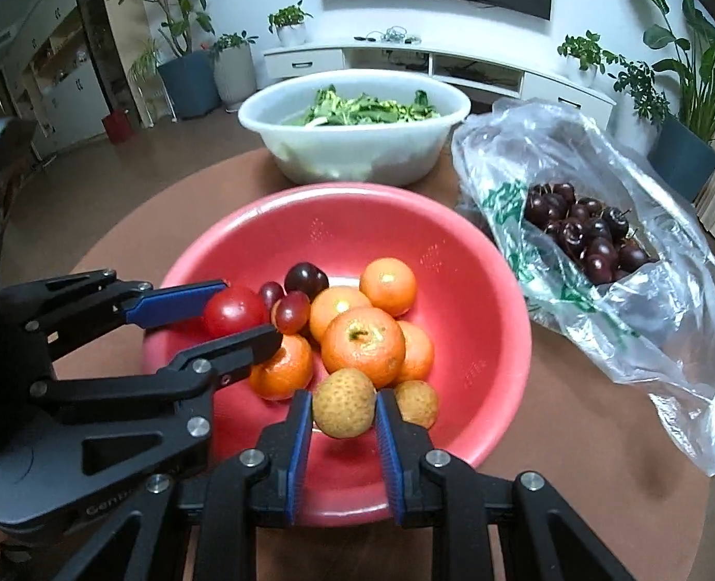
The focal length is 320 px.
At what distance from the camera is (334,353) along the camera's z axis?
136mm

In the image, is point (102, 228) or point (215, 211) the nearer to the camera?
point (215, 211)

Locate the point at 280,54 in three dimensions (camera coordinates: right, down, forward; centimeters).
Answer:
(-44.1, -145.9, 149.8)

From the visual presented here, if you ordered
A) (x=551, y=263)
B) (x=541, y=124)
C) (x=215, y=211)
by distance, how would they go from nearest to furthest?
(x=551, y=263) < (x=541, y=124) < (x=215, y=211)

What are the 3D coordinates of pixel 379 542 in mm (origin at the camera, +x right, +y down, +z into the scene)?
(13, 125, 121)

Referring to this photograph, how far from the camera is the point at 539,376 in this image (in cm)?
17.5

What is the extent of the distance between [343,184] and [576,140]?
0.637 feet

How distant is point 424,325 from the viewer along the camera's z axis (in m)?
0.194

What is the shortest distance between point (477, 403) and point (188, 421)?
109 millimetres

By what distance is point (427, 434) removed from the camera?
0.290 feet

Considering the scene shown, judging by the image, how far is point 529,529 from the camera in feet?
0.151

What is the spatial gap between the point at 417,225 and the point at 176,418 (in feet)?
0.552

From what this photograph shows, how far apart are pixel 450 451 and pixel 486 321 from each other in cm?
7.2

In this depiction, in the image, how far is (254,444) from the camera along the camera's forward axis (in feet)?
0.451

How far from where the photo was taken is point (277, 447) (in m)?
0.079

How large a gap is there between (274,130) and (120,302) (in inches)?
6.92

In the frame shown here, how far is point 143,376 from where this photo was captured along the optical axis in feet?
0.273

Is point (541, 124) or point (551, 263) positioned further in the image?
point (541, 124)

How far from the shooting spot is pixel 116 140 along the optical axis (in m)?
2.032

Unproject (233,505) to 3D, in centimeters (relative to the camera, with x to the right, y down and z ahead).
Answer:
(-2.6, 4.6, 5.2)

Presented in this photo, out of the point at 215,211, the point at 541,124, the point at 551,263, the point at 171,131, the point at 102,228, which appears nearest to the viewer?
the point at 551,263

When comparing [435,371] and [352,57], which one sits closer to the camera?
[435,371]

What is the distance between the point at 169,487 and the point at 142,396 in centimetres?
3.3
